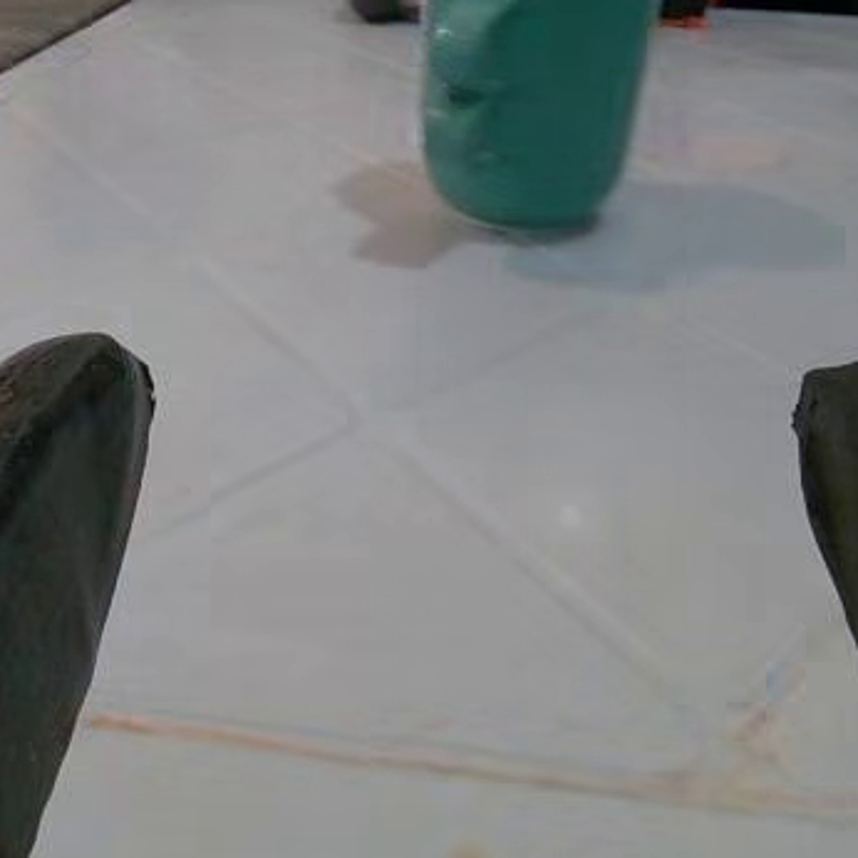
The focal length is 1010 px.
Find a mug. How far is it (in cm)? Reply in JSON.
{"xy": [536, 16], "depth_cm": 31.4}
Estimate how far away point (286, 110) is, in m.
0.497
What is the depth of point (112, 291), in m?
0.315
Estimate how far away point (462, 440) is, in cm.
25.2
